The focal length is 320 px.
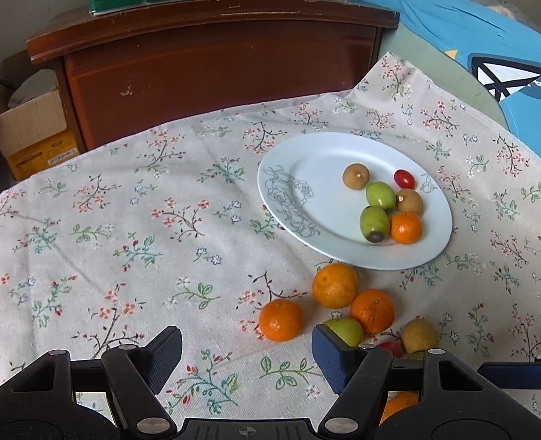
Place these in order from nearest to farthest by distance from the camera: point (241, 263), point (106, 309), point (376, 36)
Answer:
1. point (106, 309)
2. point (241, 263)
3. point (376, 36)

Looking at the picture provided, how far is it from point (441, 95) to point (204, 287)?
38.8cm

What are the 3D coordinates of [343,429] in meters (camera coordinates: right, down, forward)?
(0.016, 0.044, 0.056)

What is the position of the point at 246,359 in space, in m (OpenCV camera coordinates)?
(-0.015, 0.091, 0.197)

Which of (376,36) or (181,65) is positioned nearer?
(181,65)

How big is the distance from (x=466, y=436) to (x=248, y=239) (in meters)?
0.234

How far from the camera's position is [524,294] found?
0.251 metres

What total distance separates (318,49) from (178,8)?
0.209m

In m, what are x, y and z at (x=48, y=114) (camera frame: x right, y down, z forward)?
(-0.328, -0.170, 0.381)

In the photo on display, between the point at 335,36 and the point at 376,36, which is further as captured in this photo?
the point at 376,36

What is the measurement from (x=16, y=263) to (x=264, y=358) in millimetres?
241

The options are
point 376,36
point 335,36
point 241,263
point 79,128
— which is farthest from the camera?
point 376,36

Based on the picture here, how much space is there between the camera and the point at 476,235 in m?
0.302

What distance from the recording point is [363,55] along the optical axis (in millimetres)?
449

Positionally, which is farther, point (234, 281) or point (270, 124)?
point (270, 124)

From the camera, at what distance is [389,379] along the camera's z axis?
0.272 ft

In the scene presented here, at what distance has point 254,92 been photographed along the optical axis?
414mm

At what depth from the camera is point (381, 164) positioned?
14.34 inches

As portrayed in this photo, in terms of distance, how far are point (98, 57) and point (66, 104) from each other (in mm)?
67

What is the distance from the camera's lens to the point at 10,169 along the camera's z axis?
0.398 meters

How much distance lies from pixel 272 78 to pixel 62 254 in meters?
0.337

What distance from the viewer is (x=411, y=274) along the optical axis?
261mm

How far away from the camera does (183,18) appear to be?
284 mm
